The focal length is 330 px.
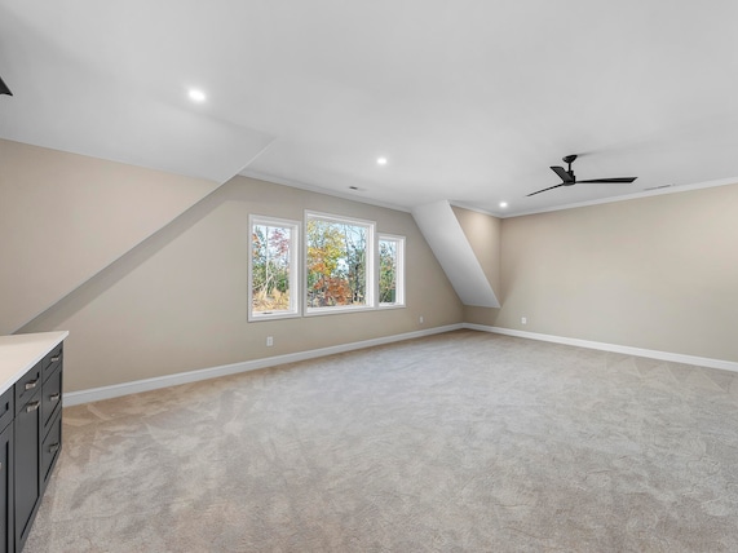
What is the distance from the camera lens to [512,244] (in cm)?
693

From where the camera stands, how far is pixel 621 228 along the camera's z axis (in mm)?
5490

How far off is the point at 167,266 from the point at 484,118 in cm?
354

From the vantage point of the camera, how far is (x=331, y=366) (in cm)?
448

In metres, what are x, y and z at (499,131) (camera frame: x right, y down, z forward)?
(1.21, -1.34, 3.03)

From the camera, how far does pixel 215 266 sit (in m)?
3.99

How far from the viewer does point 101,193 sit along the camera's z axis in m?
3.06

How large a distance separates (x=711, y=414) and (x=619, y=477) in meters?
1.86

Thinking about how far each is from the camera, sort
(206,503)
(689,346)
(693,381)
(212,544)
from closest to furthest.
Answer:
(212,544)
(206,503)
(693,381)
(689,346)

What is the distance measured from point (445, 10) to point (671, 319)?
18.8 feet

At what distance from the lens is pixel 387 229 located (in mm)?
6027

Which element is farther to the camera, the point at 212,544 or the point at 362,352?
the point at 362,352

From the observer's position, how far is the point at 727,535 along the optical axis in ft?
5.36

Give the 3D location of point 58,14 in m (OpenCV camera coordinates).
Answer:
(-1.54, -1.30, 1.64)

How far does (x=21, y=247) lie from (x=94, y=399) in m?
1.55

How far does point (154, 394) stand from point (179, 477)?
5.58 feet

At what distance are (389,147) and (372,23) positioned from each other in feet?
5.65

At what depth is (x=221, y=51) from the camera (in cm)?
193

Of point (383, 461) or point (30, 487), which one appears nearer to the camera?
point (30, 487)

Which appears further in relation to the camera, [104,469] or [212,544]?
[104,469]

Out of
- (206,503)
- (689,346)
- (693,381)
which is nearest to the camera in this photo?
(206,503)

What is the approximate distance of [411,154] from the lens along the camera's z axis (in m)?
3.63

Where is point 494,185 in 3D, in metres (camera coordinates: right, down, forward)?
(1.84, -1.34, 4.82)
